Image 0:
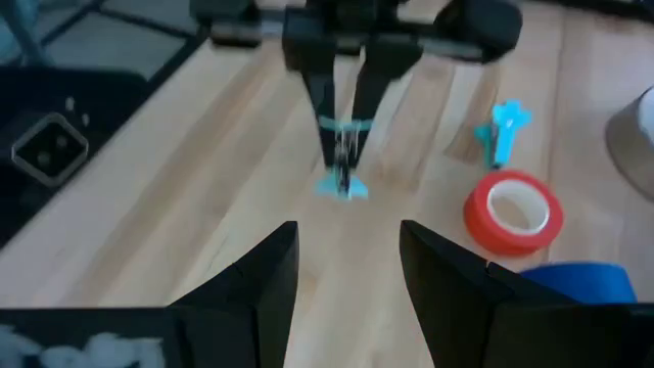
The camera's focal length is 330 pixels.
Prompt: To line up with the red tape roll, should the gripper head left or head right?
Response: right

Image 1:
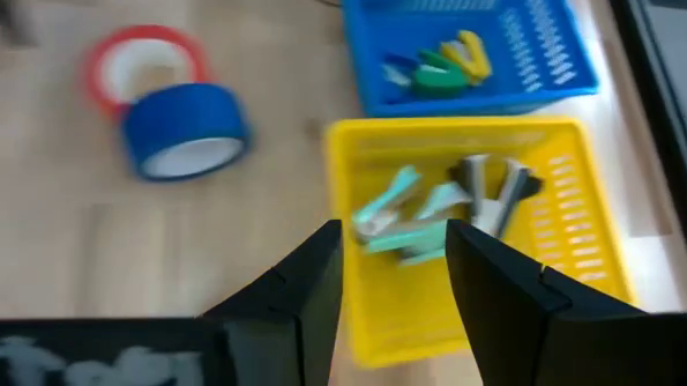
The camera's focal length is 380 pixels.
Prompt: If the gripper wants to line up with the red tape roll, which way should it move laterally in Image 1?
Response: left

